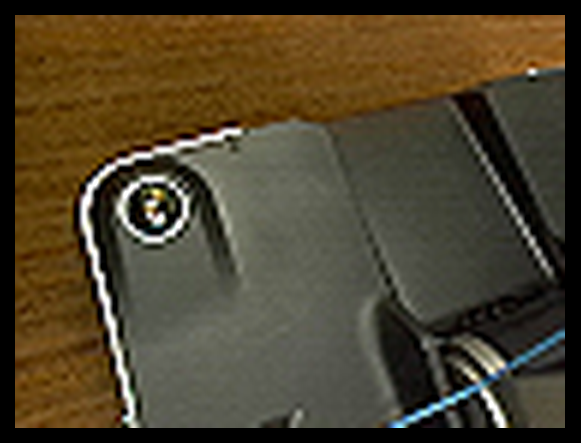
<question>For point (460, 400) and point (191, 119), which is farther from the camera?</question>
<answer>point (191, 119)</answer>
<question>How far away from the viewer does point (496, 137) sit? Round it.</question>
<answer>around 57 centimetres</answer>
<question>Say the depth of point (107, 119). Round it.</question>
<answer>around 80 centimetres</answer>
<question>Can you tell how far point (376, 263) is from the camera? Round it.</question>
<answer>around 49 centimetres</answer>
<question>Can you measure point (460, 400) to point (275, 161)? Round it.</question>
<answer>around 26 centimetres</answer>
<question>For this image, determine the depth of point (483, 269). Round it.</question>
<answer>around 53 centimetres</answer>
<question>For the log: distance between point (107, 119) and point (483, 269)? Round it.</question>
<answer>around 55 centimetres</answer>
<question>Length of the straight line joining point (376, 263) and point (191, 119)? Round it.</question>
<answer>around 38 centimetres</answer>
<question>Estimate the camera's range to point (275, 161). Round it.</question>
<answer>around 51 centimetres</answer>
